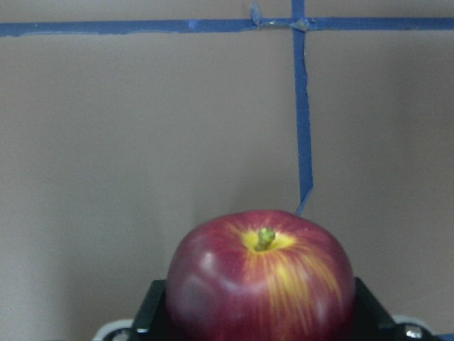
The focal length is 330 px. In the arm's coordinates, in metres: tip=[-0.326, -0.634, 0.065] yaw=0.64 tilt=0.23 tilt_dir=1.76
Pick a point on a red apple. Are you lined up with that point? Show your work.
Red apple: at (260, 285)
Spot straight below the gripper: (254, 289)
Error right in the picture ~ -0.002 m
Error up in the picture ~ 0.009 m
Picture right, in the arm's axes = (cos(yaw), sin(yaw)) = (cos(0.64), sin(0.64)) = (0.802, 0.597)
Picture up, in the arm's axes = (-sin(yaw), cos(yaw)) = (-0.597, 0.802)
Move = error right * picture right + error up * picture up = -0.002 * (0.802, 0.597) + 0.009 * (-0.597, 0.802) = (-0.007, 0.006) m
New position = tip + move = (-0.326, -0.634) + (-0.007, 0.006) = (-0.333, -0.628) m
Length of the move = sqrt((-0.007)**2 + 0.006**2) = 0.009 m
Lined up (within 0.02 m)? 0.009 < 0.02, so yes
